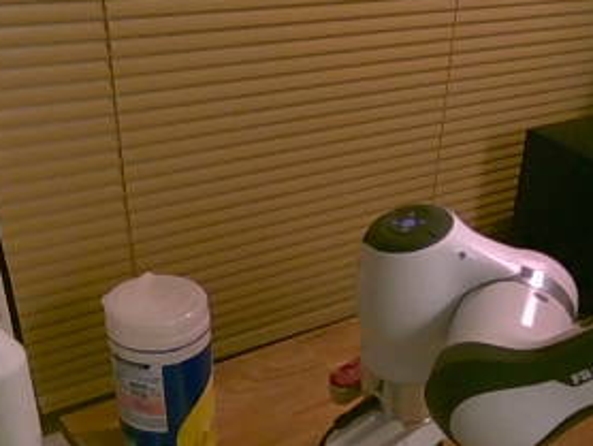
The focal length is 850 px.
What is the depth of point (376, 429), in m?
0.732
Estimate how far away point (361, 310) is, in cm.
68.5
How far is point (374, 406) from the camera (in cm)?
73.2
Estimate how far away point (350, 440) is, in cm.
72.2
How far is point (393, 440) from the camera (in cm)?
76.2
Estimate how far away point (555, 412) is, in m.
0.579
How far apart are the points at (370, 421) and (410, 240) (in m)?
0.181
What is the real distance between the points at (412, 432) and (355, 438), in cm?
7.1
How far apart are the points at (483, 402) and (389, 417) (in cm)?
17.4
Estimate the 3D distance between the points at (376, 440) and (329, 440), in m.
0.045
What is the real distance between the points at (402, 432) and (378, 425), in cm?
3.9
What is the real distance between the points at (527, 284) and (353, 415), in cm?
18.9
